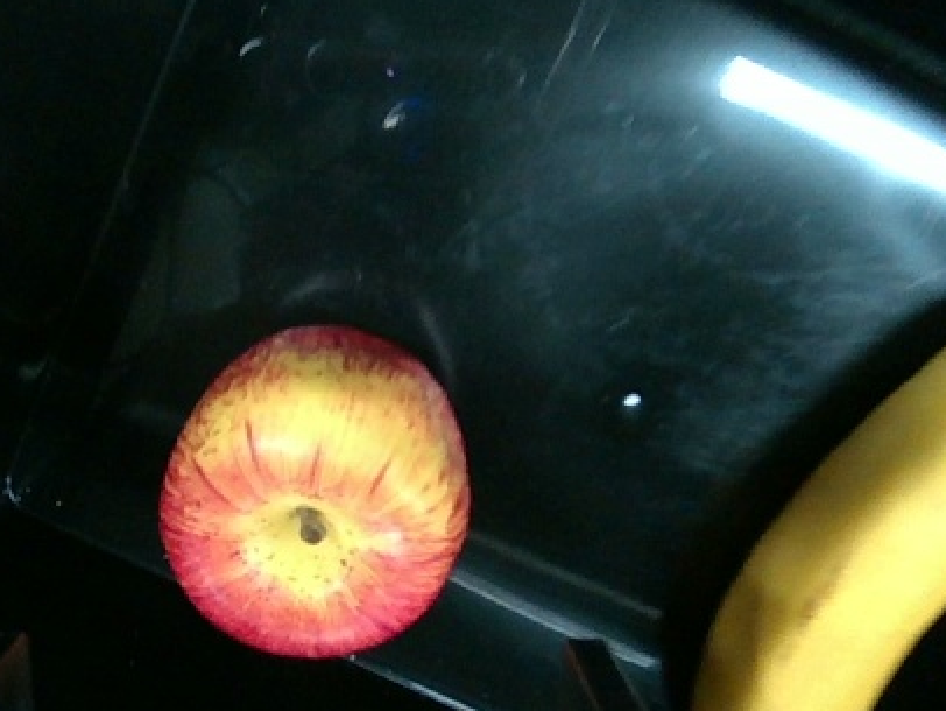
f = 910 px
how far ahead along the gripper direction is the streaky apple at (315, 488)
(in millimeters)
about 26 millimeters
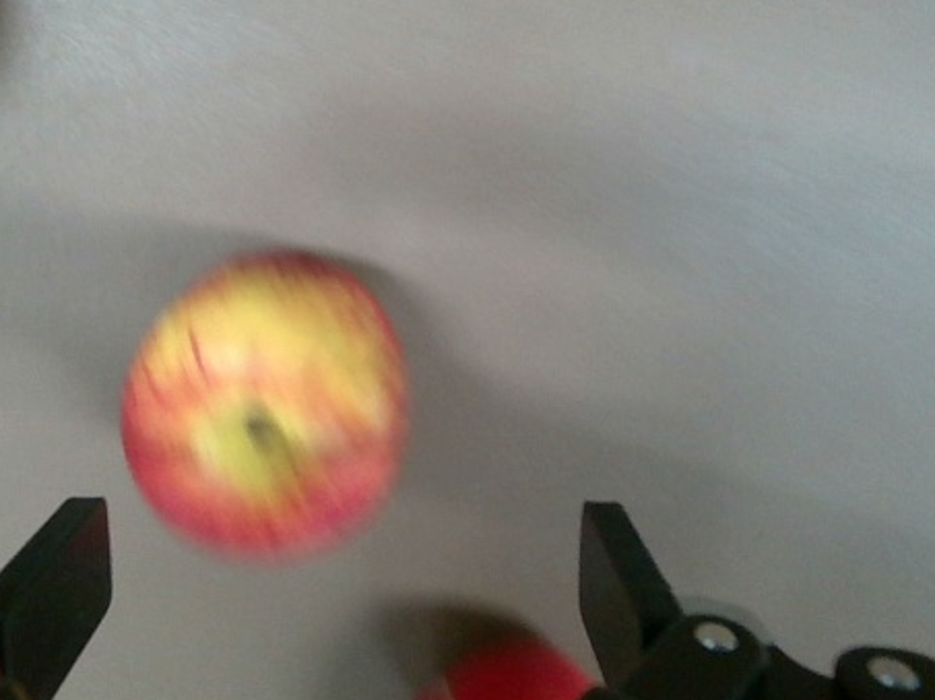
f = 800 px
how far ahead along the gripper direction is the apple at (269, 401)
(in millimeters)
about 16 millimeters
